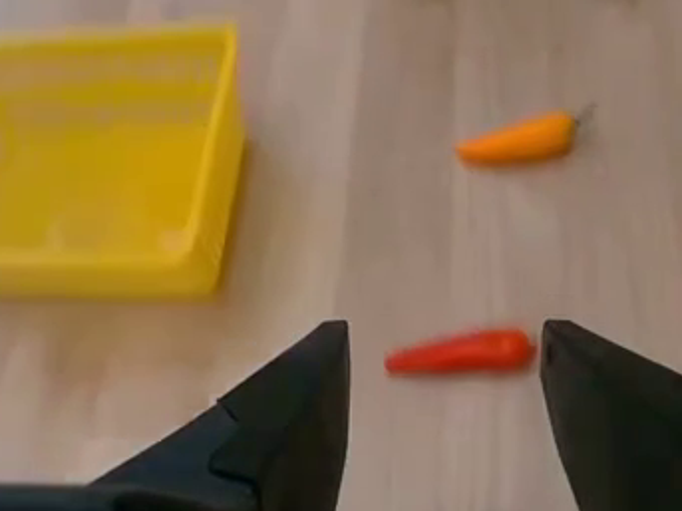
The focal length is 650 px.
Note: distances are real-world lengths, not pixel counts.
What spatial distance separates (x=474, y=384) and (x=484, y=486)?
1.46 inches

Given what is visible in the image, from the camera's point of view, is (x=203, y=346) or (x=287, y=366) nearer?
(x=287, y=366)

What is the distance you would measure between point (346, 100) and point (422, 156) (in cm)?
5.2

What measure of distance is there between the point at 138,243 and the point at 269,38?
0.133 m

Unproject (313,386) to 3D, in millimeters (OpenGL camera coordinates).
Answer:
(-3, -16, -79)

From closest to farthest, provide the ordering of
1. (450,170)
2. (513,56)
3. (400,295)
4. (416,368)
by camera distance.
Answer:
(416,368)
(400,295)
(450,170)
(513,56)

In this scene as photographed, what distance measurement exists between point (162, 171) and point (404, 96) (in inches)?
4.84

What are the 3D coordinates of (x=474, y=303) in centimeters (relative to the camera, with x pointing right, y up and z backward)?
(5.5, -1.9, -25.9)

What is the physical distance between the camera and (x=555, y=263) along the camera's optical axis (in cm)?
26.0

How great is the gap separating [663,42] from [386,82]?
0.137m

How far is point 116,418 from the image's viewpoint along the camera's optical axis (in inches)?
10.41

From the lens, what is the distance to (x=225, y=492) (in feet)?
0.183

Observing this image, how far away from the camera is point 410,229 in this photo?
0.280 meters

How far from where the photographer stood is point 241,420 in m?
0.070

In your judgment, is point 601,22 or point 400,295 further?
point 601,22

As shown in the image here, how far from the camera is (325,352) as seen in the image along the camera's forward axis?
0.091m

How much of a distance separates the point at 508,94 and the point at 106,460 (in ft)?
0.777

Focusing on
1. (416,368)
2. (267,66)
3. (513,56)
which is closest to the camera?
(416,368)

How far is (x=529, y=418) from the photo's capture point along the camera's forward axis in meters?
0.234

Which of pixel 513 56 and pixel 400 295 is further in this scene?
pixel 513 56

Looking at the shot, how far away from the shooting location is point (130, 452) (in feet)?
0.842

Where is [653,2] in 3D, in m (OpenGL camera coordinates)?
(0.159, 0.129, -0.314)

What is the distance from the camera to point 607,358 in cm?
8.7
